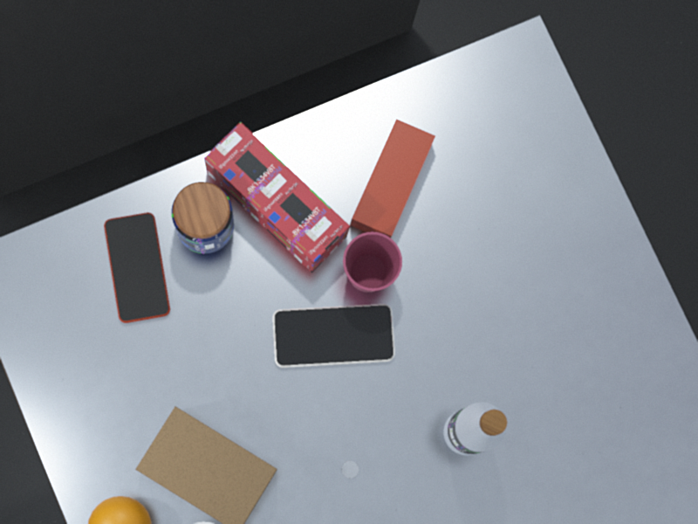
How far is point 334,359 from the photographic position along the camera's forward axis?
1.786 m

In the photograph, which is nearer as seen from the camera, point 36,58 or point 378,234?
point 378,234

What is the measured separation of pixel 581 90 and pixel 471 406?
3.957ft

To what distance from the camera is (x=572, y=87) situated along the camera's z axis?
6.170ft

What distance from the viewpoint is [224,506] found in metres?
1.675

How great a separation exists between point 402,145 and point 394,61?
35.57 inches

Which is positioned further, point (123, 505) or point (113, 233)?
point (113, 233)

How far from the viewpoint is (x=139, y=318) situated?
1.781m

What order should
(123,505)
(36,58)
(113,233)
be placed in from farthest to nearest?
(36,58) → (113,233) → (123,505)

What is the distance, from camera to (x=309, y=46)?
99.08 inches

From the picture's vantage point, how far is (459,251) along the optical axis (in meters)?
1.830

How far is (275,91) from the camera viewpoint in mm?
2654

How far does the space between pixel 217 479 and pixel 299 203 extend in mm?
369

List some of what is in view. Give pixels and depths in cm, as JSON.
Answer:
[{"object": "cup", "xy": [372, 261], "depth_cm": 181.7}, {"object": "jar", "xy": [202, 217], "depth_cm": 171.1}]

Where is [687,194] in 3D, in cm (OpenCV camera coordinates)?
(67.0, -13.4, 266.5)

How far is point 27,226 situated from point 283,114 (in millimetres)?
929

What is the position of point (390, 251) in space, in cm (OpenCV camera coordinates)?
(5.4, -1.3, 176.6)

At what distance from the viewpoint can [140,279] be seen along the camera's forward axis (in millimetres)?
1790
